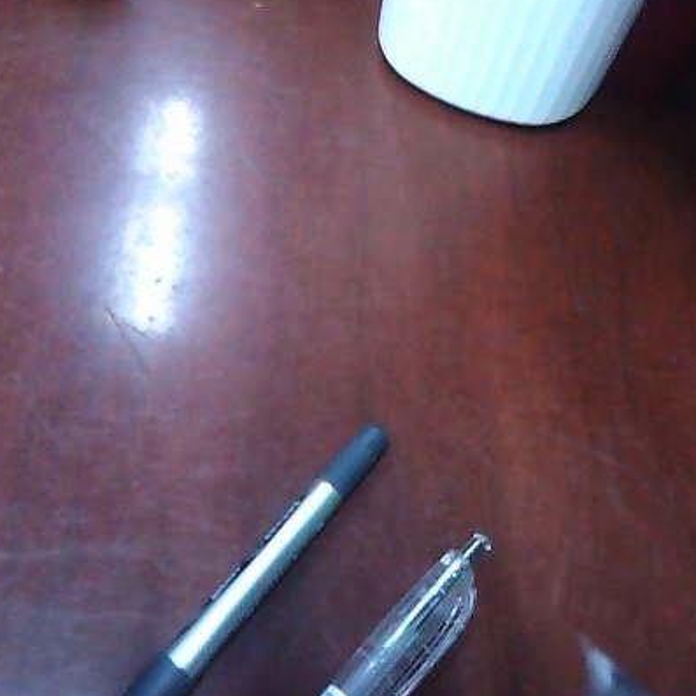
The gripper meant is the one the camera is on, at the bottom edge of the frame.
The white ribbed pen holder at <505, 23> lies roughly 0.23 metres from the fingertips.
